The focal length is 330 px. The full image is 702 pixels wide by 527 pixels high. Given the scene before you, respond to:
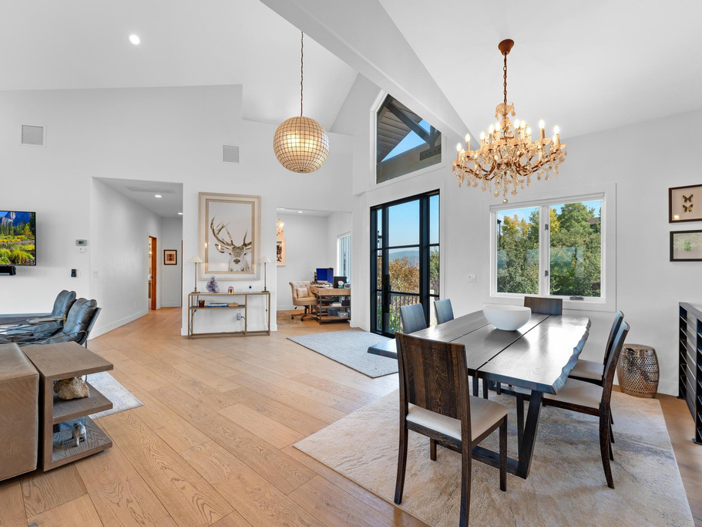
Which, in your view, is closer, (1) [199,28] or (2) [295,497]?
(2) [295,497]

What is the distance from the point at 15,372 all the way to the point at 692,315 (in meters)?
4.61

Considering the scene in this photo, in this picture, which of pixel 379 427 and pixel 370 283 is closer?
pixel 379 427

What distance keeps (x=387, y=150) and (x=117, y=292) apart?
5.59 metres

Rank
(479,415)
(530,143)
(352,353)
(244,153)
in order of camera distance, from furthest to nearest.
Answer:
(244,153) → (352,353) → (530,143) → (479,415)

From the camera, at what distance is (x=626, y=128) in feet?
10.6

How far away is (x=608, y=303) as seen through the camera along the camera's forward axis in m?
3.34

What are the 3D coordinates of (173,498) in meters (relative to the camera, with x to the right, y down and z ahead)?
(-0.92, 1.21, 1.69)

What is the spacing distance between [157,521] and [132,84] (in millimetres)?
5950

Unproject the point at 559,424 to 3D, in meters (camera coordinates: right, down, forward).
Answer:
(1.59, 1.22, 2.51)

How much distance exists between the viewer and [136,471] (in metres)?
1.91

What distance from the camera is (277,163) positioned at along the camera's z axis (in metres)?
6.06

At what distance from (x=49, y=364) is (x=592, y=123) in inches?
192

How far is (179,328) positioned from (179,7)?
200 inches

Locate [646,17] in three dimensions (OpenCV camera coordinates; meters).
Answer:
(1.78, -1.48, 1.99)

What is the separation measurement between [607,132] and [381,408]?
11.5ft

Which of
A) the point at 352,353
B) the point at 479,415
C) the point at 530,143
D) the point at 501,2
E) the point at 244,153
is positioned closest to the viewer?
the point at 479,415

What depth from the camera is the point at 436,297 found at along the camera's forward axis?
4.72 m

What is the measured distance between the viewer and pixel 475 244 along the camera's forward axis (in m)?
4.15

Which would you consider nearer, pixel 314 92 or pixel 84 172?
pixel 84 172

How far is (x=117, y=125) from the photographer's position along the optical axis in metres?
5.13

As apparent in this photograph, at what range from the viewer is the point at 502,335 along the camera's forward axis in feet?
7.72

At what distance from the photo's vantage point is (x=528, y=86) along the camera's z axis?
111 inches
